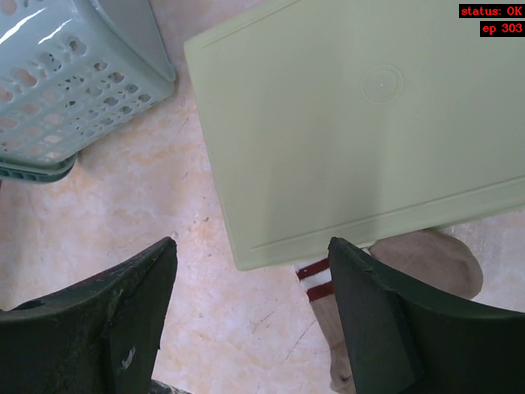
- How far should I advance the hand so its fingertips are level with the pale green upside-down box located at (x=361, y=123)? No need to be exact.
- 9 centimetres
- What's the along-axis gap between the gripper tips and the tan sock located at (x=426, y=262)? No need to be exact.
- 5 centimetres
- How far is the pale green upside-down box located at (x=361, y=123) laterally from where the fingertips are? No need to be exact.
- Right: 7 centimetres
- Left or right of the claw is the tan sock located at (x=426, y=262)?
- Right
